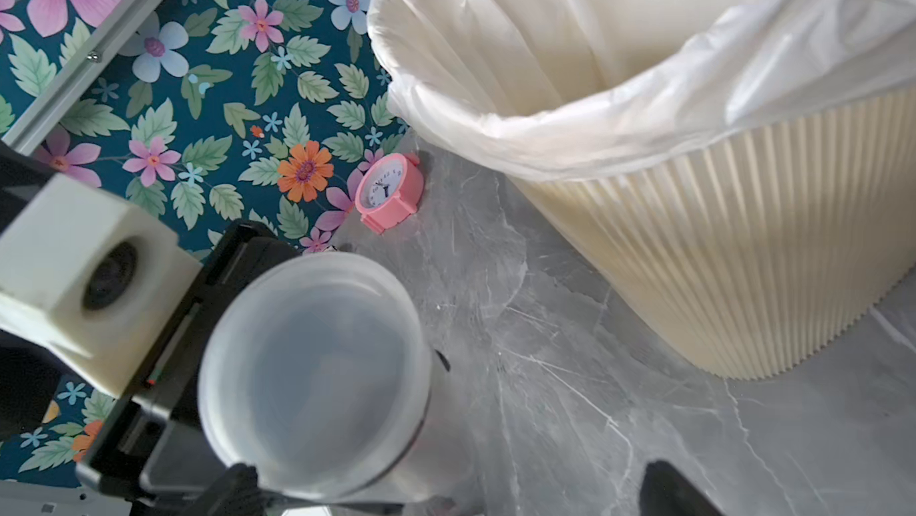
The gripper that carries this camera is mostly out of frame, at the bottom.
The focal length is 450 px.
Side of the cream ribbed bin at <748, 242> with respect to the end effector: left or right?

right

What's the distance to the cream ribbed bin at <748, 242> from the camera position?

about 18.1 cm

How far should the fingers shift up or down, in the wrist frame, to be in line with the cream ribbed bin at <748, 242>?

up 0.3 cm

